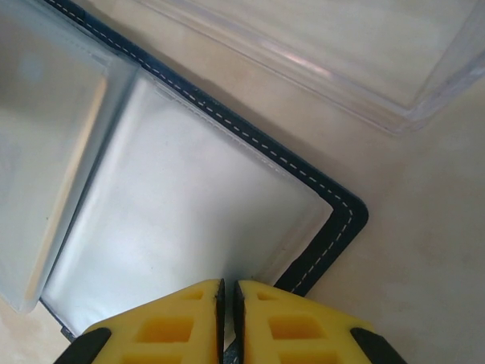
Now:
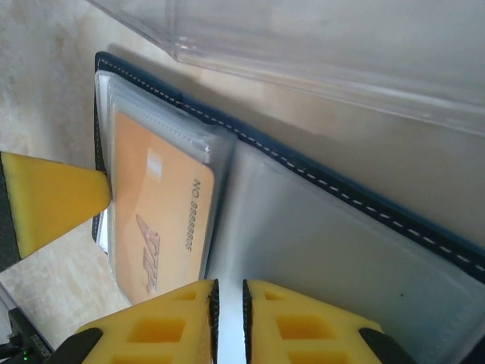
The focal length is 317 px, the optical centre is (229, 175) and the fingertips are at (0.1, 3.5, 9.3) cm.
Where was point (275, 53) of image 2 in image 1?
[205, 2]
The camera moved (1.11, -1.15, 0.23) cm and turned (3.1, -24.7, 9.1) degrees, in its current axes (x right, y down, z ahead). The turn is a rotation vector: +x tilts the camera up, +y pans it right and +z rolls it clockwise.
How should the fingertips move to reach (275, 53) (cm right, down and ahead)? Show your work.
Match in image 1: (205, 2)
Lens distortion: small
Corrected for the turn = (205, 2) rotated by (-3.1, 24.7, -9.1) degrees = (317, 12)
Shift in x = 317 − 275 = 42 px
Pixels from centre = 317 − 229 = 88 px
Depth = (focal length × move right − pixels from centre × move ahead) / shift = (317 × 1.11 − 88 × 0.23) / 42 = (351.87 − 20.24) / 42 = 331.63 / 42 = 7.9 cm
Right of the camera = (x − centre x) × depth / focal length = (275 − 229) × 7.9 / 317 = 1.1 cm
Down from the camera = (y − centre y) × depth / focal length = (53 − 175) × 7.9 / 317 = -3.0 cm
From the fingertips = (right, down, depth) − fingertips = (1.1, -3.0, 7.9) − (0.1, 3.5, 9.3) = (1.0, -6.5, -1.4) cm
Between the fingers? no
